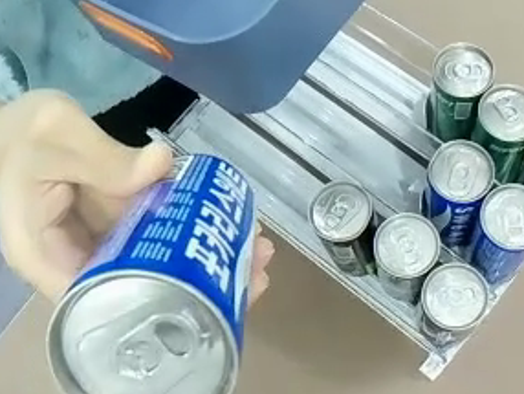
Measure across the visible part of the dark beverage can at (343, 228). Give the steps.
Real size ≈ 4.8 cm
Endpoints: (314, 228), (374, 228)
Apparent size = 374 − 314 = 60 px
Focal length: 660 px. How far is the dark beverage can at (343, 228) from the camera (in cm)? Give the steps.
Depth = focal length × real size / apparent size = 660 × 4.8 / 60 = 52.8 cm
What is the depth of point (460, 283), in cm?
48.2
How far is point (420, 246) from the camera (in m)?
0.498
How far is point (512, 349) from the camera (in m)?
0.577
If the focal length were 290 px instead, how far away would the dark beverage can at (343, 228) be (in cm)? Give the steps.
Depth = focal length × real size / apparent size = 290 × 4.8 / 60 = 23.2 cm
